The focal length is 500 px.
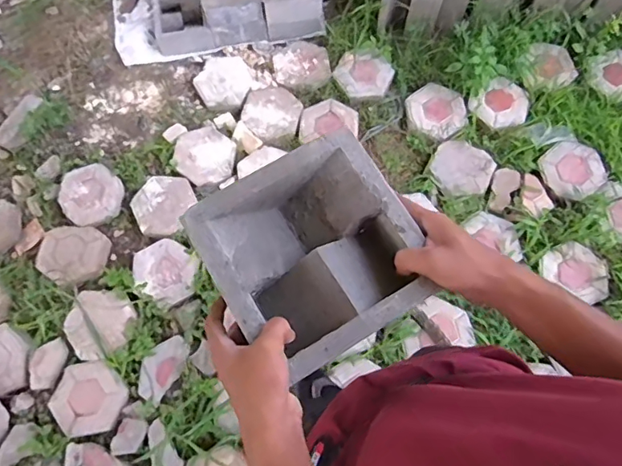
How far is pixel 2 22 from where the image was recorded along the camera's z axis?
198.4 centimetres

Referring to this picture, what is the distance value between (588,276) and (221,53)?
4.843 feet

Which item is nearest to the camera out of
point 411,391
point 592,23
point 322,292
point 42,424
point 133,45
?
point 411,391

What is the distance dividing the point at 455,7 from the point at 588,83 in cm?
57.6

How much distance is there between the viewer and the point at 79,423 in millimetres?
1454

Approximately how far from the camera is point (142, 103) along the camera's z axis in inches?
70.59

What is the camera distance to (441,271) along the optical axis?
472 mm

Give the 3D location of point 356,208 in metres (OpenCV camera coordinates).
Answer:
(0.048, -0.026, 0.520)

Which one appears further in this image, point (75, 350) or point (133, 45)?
point (133, 45)

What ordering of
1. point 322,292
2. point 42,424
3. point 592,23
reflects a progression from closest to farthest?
1. point 322,292
2. point 42,424
3. point 592,23

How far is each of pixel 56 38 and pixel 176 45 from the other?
0.484m

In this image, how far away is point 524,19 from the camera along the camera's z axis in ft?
5.441

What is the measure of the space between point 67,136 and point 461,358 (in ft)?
5.255

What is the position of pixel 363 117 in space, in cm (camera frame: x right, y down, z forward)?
(18.2, -40.6, 172.8)

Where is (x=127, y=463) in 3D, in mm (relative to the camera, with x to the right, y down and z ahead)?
(-517, 646, 1419)

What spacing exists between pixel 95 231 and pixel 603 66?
1.823 metres

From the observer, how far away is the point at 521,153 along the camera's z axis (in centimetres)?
168.3

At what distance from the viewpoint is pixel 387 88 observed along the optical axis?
1748 millimetres

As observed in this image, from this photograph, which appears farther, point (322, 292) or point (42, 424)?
point (42, 424)

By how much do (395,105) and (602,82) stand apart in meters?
0.741

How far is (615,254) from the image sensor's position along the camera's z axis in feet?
5.111

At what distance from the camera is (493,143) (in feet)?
5.649
